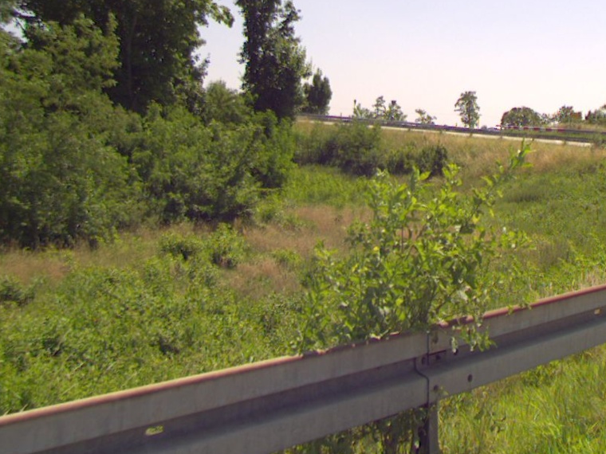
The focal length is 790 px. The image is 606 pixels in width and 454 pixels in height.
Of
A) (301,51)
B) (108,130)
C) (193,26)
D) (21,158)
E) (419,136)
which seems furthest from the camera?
(419,136)

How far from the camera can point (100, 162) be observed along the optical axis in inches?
1176

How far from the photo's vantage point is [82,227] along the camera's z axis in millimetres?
26441

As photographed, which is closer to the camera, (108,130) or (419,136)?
(108,130)

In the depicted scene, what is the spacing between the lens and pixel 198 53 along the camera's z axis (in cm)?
4974

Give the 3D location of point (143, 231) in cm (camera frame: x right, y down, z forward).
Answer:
(-562, 11, 2889)

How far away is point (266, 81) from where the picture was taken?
5428 cm

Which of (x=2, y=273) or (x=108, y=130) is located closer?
(x=2, y=273)

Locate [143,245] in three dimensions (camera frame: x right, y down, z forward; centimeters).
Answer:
(-484, 51, 2496)

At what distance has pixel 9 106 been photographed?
2608 cm

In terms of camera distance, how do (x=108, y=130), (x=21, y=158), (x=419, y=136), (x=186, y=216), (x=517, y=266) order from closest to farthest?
(x=517, y=266) → (x=21, y=158) → (x=108, y=130) → (x=186, y=216) → (x=419, y=136)

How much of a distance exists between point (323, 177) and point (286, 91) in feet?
26.0

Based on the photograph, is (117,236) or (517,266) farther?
(117,236)

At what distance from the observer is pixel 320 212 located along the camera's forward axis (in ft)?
124

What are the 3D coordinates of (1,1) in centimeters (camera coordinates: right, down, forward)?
(-1279, -931, 3410)

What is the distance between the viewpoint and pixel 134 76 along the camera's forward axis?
137 feet

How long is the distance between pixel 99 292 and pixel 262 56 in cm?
3725

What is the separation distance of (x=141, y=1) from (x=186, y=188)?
13156 millimetres

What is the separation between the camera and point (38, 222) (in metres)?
25.9

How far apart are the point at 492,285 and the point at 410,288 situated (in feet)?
7.23

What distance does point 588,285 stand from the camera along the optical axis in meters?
11.6

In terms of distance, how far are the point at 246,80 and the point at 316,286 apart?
36.4 metres

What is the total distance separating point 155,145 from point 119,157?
1.54 m
